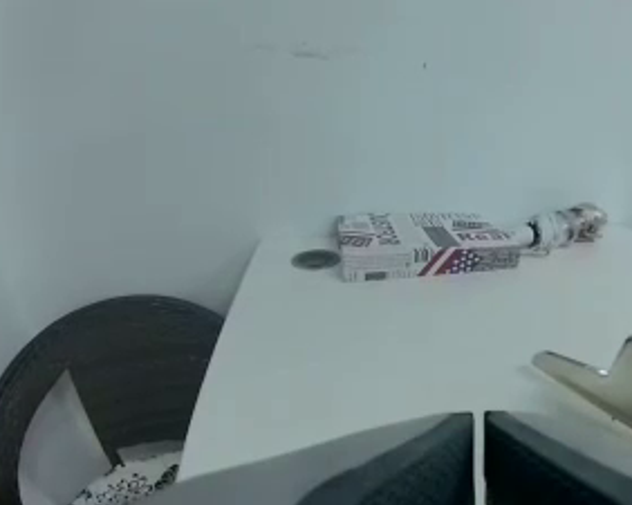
The z-distance from the camera to the surface at (487, 66) is 46.7 cm.
The camera's distance to the surface at (388, 95) comes out to 49.8 cm.
Of the surface at (507, 400) and the surface at (514, 16), the one with the larger depth is the surface at (514, 16).
